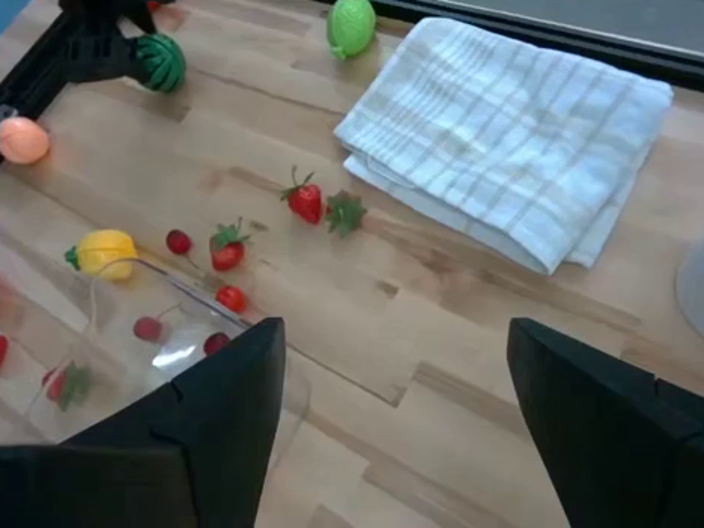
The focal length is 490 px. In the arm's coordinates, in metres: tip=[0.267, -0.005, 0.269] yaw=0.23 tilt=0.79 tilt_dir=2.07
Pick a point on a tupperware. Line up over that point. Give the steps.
Tupperware: pixel (172, 348)
Going straight down, the gripper lands at: (475, 423)
Offset right in the image: about -0.263 m
Offset up in the image: about 0.068 m
Image right, in the arm's axes = (cos(yaw), sin(yaw)) = (cos(0.23), sin(0.23)) = (0.974, 0.228)
Image up, in the arm's axes = (-sin(yaw), cos(yaw)) = (-0.228, 0.974)
Move = offset right * image right + offset up * image up = -0.263 * (0.974, 0.228) + 0.068 * (-0.228, 0.974) = (-0.272, 0.006) m
New position = tip + move = (0.267, -0.005) + (-0.272, 0.006) = (-0.005, 0.001) m
Length of the move = sqrt((-0.272)^2 + 0.006^2) = 0.272 m
Already lined up (within 0.02 m)? 0.272 >= 0.02, so no
